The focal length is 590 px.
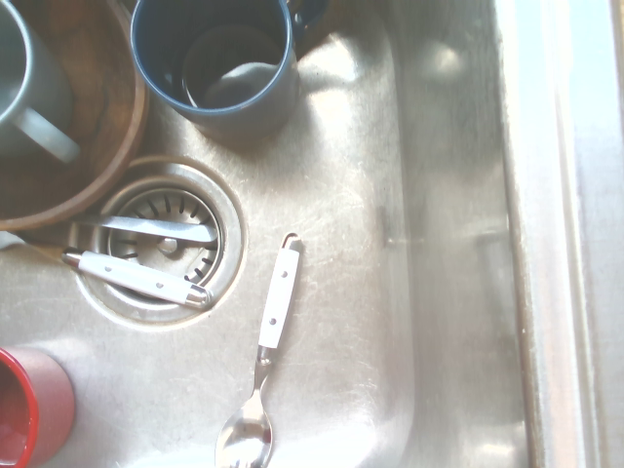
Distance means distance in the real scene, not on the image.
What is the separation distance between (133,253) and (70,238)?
42 mm

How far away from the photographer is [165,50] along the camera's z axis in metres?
0.37

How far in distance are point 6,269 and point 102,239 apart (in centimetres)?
6.8

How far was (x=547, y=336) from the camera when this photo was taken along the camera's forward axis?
19.9cm

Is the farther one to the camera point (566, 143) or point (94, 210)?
point (94, 210)

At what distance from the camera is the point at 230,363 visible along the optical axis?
15.79 inches

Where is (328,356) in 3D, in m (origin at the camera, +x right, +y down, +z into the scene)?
(0.010, 0.087, 0.401)

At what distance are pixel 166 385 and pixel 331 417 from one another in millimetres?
113

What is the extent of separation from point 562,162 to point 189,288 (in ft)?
0.88

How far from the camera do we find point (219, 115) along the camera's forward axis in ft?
1.07

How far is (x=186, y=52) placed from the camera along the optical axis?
0.40 m

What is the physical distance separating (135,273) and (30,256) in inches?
2.93

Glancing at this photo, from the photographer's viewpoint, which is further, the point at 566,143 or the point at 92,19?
the point at 92,19

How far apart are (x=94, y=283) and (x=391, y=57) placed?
0.839 ft

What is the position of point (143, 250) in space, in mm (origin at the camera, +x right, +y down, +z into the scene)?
(-117, 15, 411)

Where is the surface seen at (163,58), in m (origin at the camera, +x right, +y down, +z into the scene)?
(-0.092, -0.104, 0.365)

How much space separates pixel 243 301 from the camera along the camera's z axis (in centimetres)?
40.4

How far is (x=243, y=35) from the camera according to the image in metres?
0.40

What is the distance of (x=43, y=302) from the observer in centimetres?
40.6

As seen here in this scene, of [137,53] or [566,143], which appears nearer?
[566,143]

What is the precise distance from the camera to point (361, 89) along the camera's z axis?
41.1 centimetres
